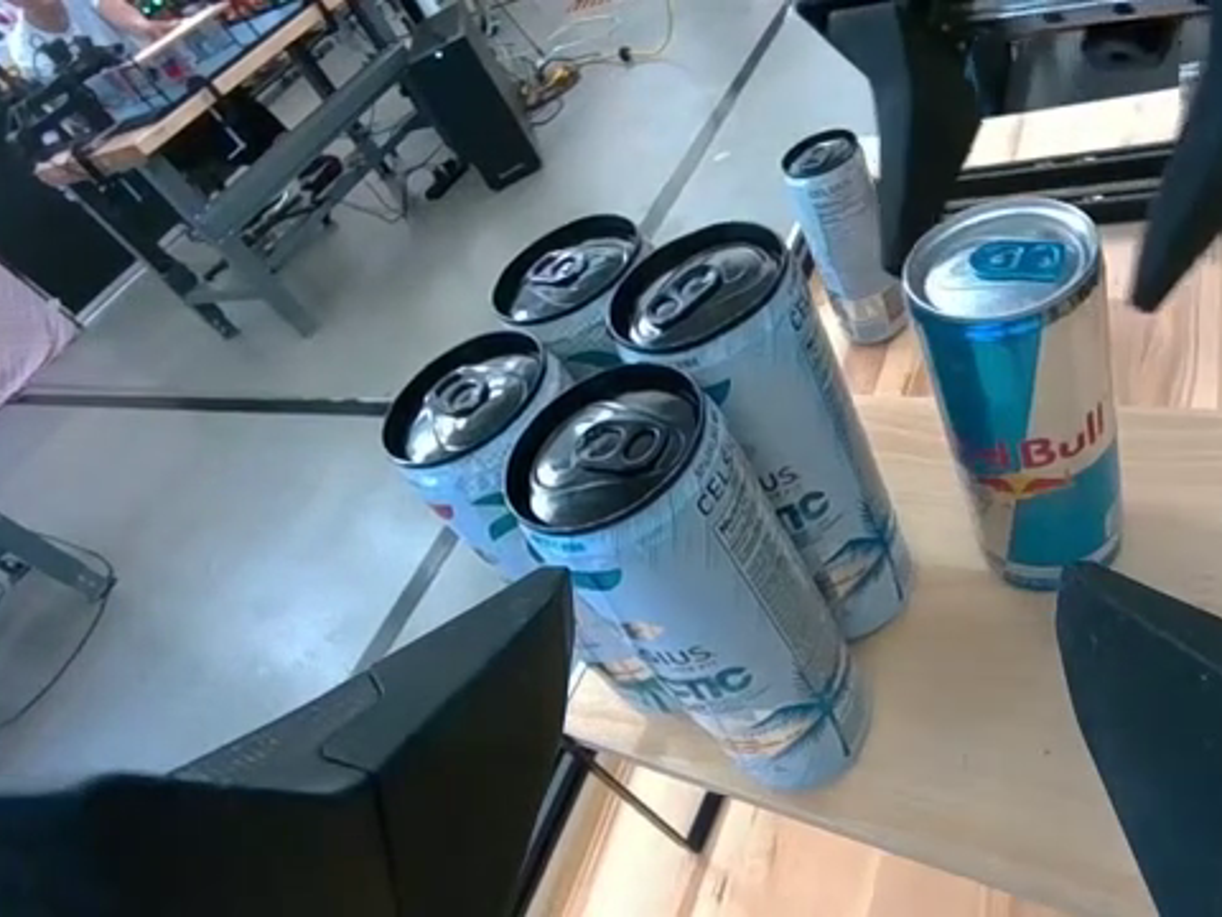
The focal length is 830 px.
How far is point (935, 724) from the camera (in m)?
0.288
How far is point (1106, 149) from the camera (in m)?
0.679
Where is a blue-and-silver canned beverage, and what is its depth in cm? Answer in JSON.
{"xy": [1004, 266], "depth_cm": 22.6}
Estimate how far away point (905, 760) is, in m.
0.284
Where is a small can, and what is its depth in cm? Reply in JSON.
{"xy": [828, 189], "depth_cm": 55.3}
